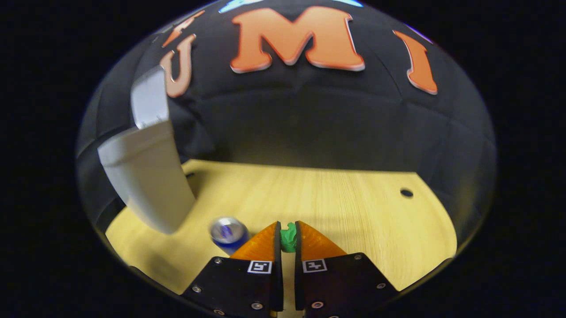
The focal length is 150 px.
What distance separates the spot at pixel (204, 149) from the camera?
Its depth is about 54.3 centimeters.
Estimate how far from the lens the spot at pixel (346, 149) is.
I'd estimate 44.6 centimeters.
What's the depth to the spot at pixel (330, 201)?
38.3 centimeters.
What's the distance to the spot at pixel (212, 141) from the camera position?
Looks like 52.7 centimeters.
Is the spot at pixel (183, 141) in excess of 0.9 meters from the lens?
No.
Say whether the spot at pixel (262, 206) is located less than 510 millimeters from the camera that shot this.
Yes.
